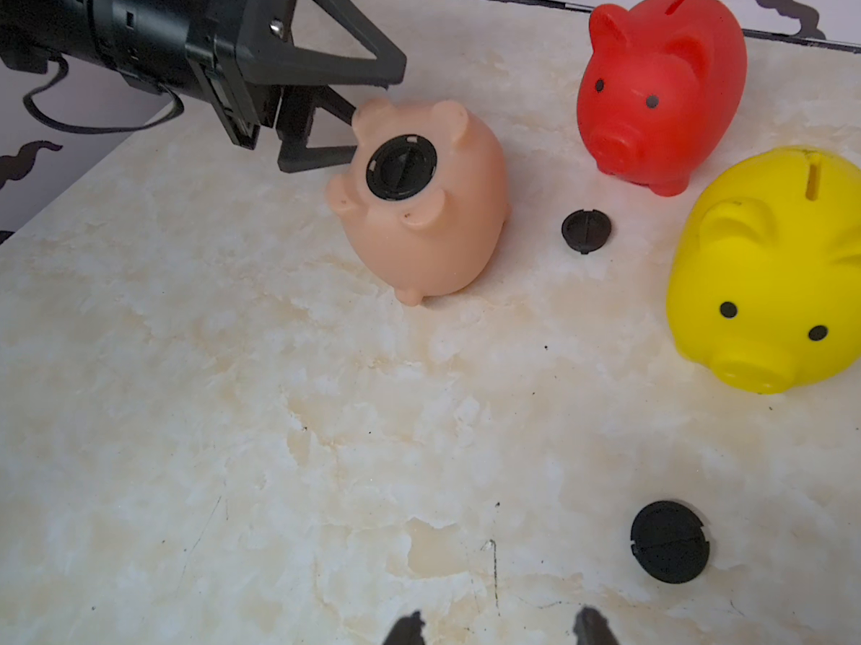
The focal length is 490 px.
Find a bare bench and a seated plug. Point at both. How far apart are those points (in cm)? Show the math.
Bare bench: pixel (197, 436), depth ~ 33.4 cm
Seated plug: pixel (402, 167), depth ~ 28.7 cm
Gap across the image ~ 21.6 cm
Depth gap = 33.4 - 28.7 = 4.7 cm
Total distance = sqrt(gap across the image**2 + depth gap**2) = sqrt(21.6**2 + 4.7**2) = 22.1 cm
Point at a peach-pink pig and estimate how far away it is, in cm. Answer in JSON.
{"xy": [444, 204], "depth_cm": 27.1}
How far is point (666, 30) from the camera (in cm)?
29.3
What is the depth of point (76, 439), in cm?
35.2
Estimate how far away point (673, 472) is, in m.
0.268
